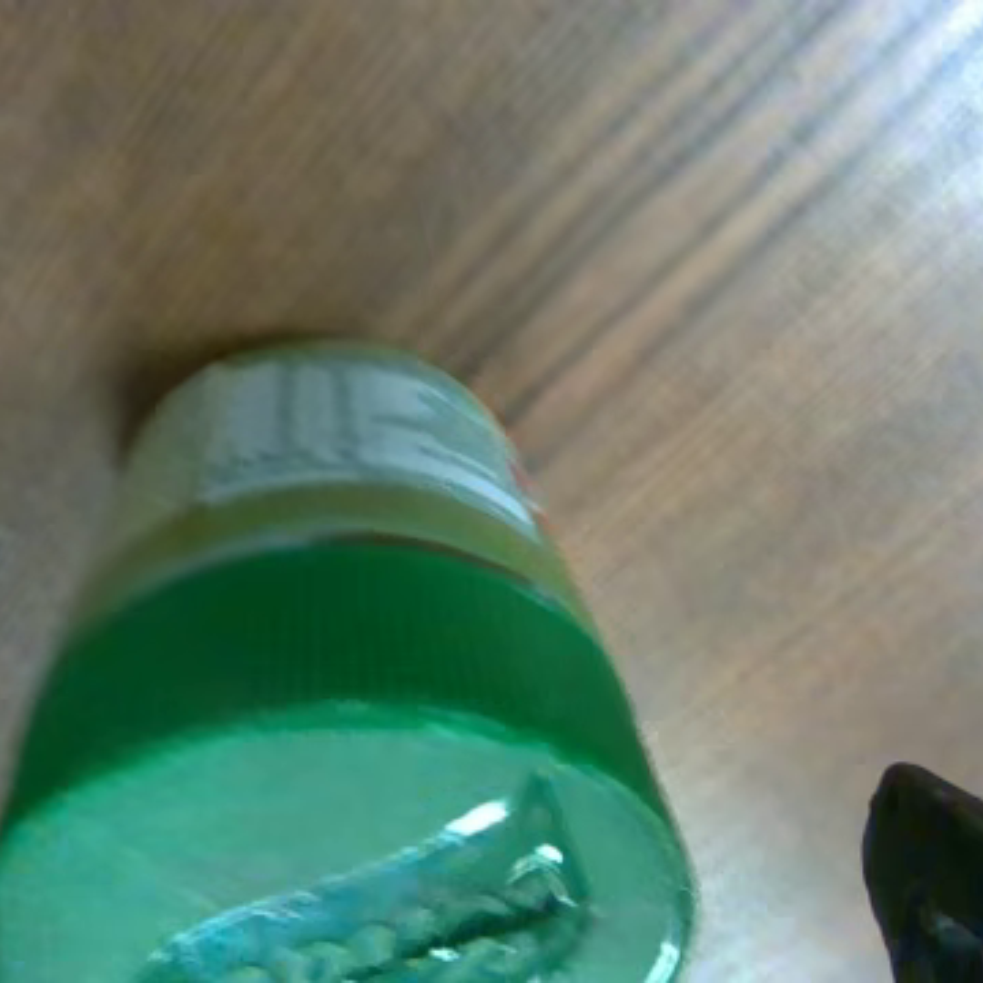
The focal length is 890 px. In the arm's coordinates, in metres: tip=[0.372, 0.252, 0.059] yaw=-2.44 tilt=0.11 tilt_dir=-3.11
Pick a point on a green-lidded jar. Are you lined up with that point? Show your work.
Green-lidded jar: pixel (337, 793)
Spot straight below the gripper: (408, 814)
Error right in the picture: about -0.008 m
Error up in the picture: about 0.022 m
Picture right, in the arm's axes = (cos(yaw), sin(yaw)) = (cos(-2.44), sin(-2.44)) = (-0.764, -0.645)
Picture up, in the arm's axes = (-sin(yaw), cos(yaw)) = (0.645, -0.764)
Move = error right * picture right + error up * picture up = -0.008 * (-0.764, -0.645) + 0.022 * (0.645, -0.764) = (0.020, -0.012) m
New position = tip + move = (0.372, 0.252) + (0.020, -0.012) = (0.392, 0.240) m
Length of the move = sqrt(0.020^2 + (-0.012)^2) = 0.023 m
Lined up (within 0.02 m)? 0.023 >= 0.02, so no
